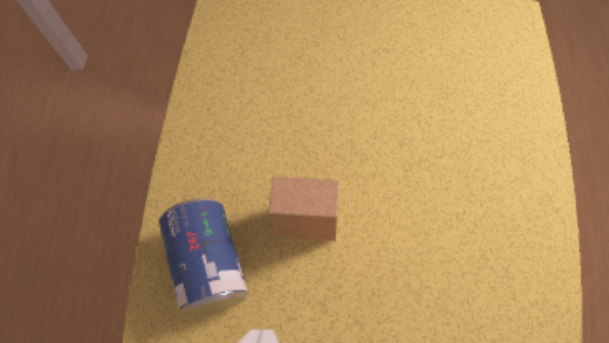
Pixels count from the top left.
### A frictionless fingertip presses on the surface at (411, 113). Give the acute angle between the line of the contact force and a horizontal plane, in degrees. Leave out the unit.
90

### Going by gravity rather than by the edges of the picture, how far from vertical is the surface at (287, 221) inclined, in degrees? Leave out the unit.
1

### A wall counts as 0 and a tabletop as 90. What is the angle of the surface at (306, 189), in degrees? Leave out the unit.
90

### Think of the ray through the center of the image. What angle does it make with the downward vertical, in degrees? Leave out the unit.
23

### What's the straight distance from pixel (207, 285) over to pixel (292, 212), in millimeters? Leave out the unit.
108

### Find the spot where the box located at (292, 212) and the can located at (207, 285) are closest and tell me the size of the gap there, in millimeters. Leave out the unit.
47

